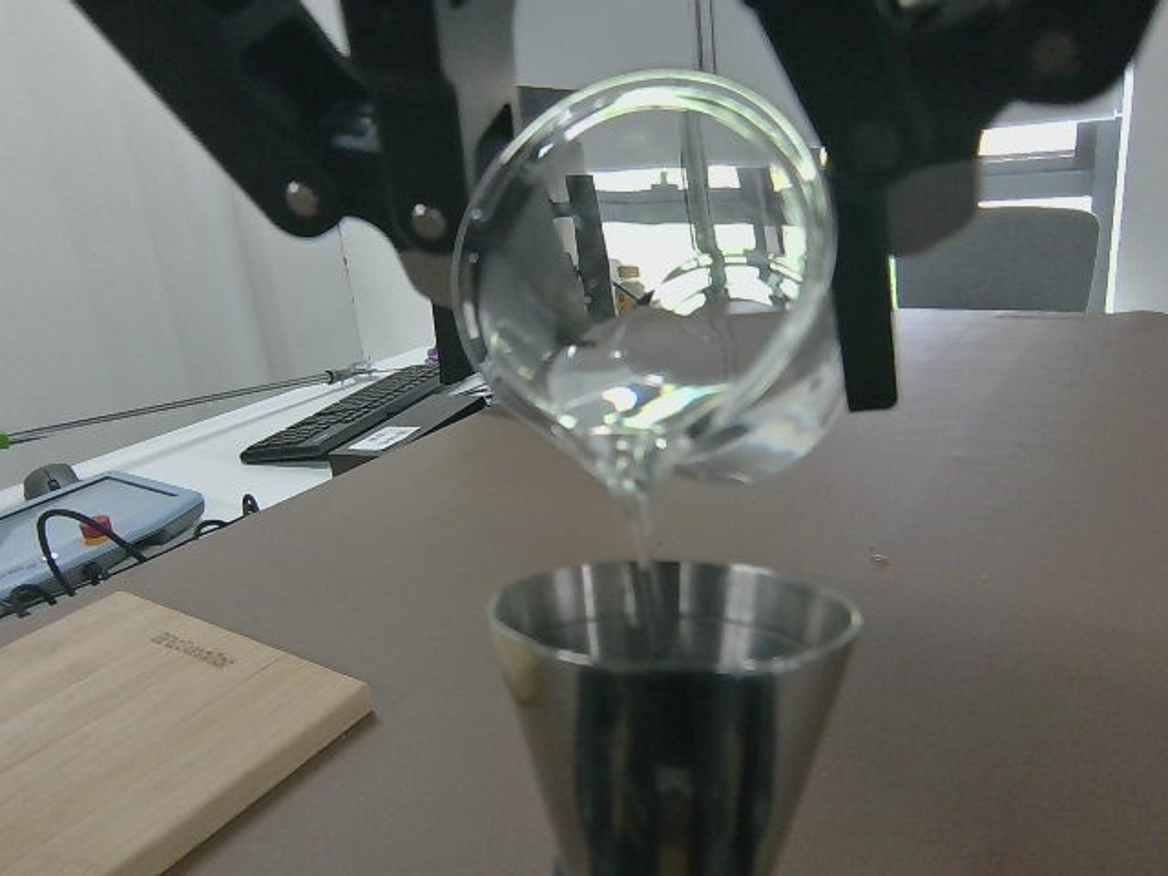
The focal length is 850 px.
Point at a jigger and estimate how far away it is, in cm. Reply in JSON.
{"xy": [676, 688], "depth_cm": 8.6}
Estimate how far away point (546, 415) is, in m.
0.115
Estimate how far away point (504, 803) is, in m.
0.366
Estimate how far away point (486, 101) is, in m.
0.116
